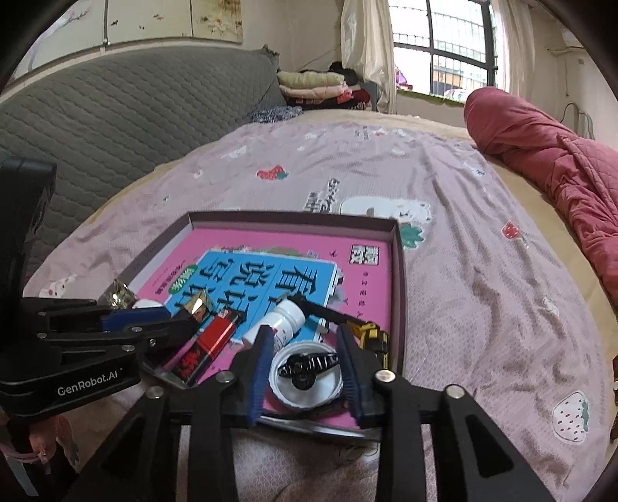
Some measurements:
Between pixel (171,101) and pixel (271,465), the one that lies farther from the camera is pixel (171,101).
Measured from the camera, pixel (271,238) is 29.4 cm away.
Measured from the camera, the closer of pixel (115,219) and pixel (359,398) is pixel (359,398).
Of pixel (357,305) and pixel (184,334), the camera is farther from pixel (357,305).
